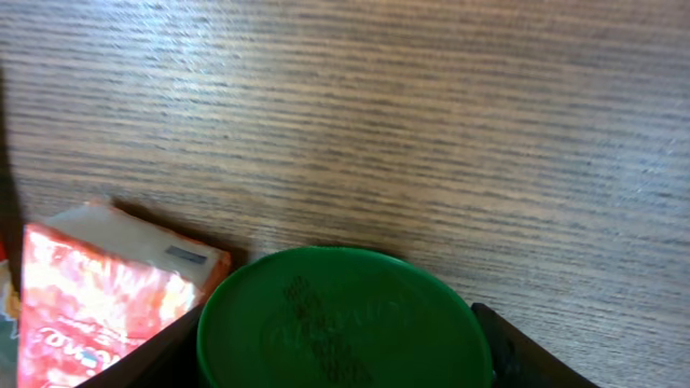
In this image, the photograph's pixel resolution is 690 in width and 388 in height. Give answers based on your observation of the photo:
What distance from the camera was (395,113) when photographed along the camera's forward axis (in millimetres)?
103

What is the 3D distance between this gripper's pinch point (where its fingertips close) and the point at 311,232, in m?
0.032

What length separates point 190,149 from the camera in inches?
4.42

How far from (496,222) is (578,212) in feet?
0.079

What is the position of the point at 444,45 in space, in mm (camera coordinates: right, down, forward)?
(28, -41, 96)

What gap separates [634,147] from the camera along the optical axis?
0.098m

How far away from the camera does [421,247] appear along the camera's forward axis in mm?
114

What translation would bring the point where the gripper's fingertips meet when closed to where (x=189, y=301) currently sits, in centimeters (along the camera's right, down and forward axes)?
(-4.2, -0.5, 0.1)

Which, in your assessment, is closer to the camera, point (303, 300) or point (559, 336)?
point (303, 300)

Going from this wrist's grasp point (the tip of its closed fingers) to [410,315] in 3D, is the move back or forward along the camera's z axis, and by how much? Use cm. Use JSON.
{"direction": "back", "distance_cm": 1.8}

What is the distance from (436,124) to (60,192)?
13.0 centimetres

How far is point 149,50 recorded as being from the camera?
10.5 cm

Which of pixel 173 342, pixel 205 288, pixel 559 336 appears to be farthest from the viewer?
pixel 559 336

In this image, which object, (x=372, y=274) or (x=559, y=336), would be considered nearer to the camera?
(x=372, y=274)

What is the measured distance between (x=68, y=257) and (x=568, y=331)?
0.511 ft

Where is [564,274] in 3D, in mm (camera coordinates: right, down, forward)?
(71, 26, 111)

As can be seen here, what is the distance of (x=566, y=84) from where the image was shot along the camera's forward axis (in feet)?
0.314

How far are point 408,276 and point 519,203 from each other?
0.150 ft

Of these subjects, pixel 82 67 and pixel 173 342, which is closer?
pixel 173 342

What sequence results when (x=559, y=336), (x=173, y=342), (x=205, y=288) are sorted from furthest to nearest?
(x=559, y=336) > (x=205, y=288) > (x=173, y=342)

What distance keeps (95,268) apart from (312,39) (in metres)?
0.088

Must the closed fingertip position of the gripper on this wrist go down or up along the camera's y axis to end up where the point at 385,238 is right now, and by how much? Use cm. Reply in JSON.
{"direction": "up", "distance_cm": 2.0}

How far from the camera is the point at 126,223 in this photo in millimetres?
111

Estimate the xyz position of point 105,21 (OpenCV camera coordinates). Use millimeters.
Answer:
(-71, -52, 104)

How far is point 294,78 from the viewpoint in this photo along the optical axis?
0.103m

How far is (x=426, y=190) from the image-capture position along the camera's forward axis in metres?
0.108

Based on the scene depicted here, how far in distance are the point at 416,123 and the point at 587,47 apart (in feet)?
0.159
